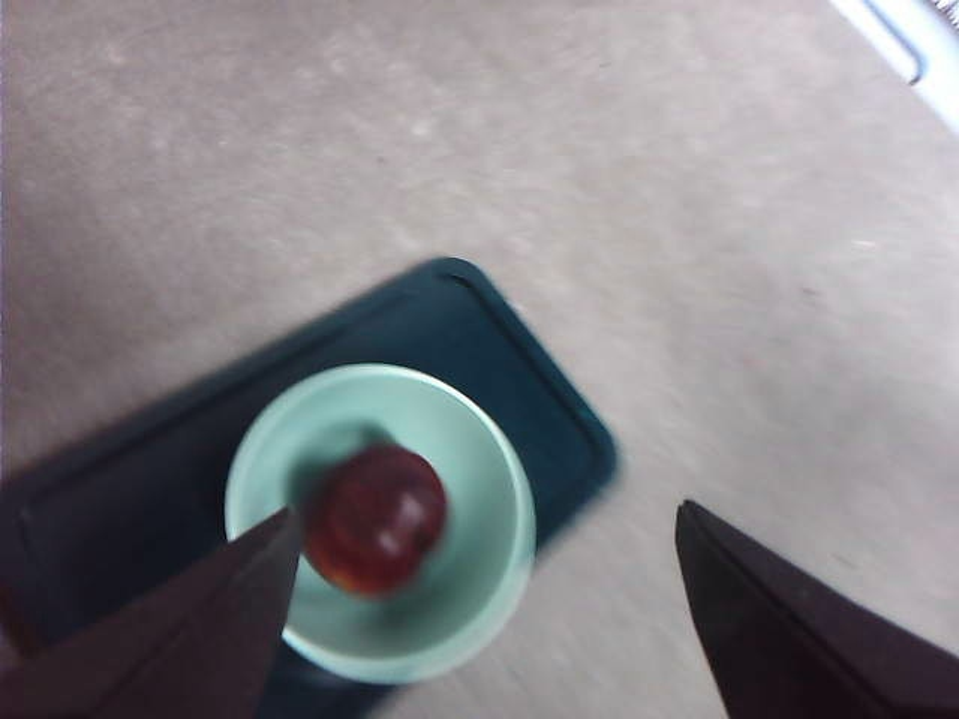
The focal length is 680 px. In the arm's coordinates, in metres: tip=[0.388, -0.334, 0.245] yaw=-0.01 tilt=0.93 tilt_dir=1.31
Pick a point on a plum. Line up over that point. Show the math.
Plum: at (376, 517)
Spot straight below the gripper: (358, 651)
Error right in the image ≈ 0.002 m
Error up in the image ≈ 0.051 m
Image right, in the arm's axes = (cos(yaw), sin(yaw)) = (cos(-0.01), sin(-0.01)) = (1.000, -0.010)
Image up, in the arm's axes = (-sin(yaw), cos(yaw)) = (0.010, 1.000)
Move = error right × image right + error up × image up = 0.002 × (1.000, -0.010) + 0.051 × (0.010, 1.000) = (0.003, 0.051) m
New position = tip + move = (0.388, -0.334) + (0.003, 0.051) = (0.391, -0.283) m
Length of the move = √(0.003² + 0.051²) = 0.051 m
Lined up to begin with (within 0.02 m)? 0.051 ≥ 0.02, so no
